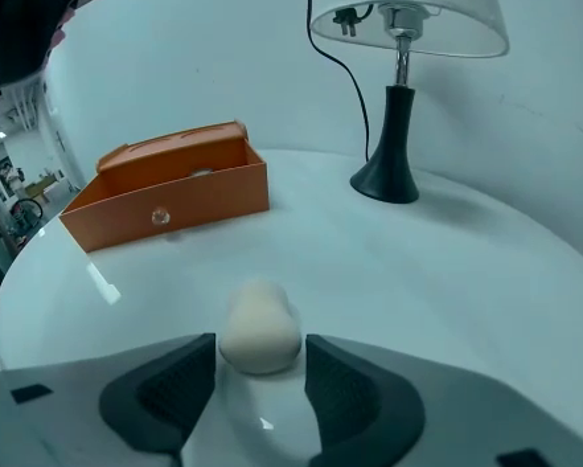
Q: please estimate depth for pixel column 229, row 371
In m, please. Tell me briefly.
A: 0.102 meters.
Q: Say the depth of pixel column 335, row 271. In m, please. Tell me briefly.
A: About 0.167 meters from the camera.
Q: Determine the distance from pixel column 335, row 271 to pixel column 72, row 265. In m, please. Tell me briefly.
A: 0.294 meters or so.
